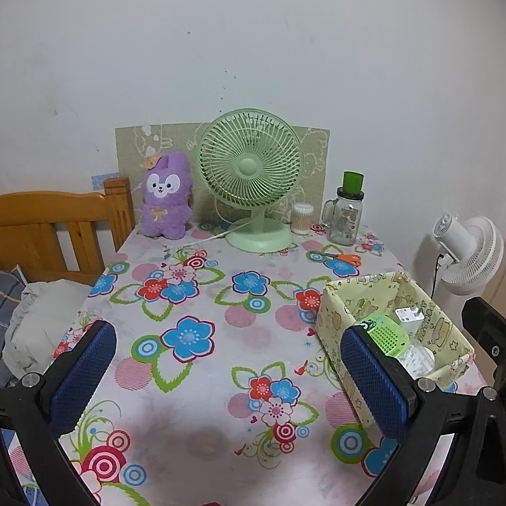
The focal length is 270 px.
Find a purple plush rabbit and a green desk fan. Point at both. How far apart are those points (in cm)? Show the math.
Purple plush rabbit: pixel (168, 181), depth: about 65.5 cm
Green desk fan: pixel (249, 159), depth: about 49.0 cm
Gap in the image plane: about 18.7 cm
Depth gap = 65.5 - 49.0 = 16.5 cm
Total distance = sqrt(gap in the image plane^2 + depth gap^2) = sqrt(18.7^2 + 16.5^2) = 24.9 cm
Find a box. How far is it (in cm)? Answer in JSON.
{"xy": [371, 296], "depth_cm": 38.0}
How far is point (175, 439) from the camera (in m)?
0.249
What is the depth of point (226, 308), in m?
0.460
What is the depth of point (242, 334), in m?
0.405
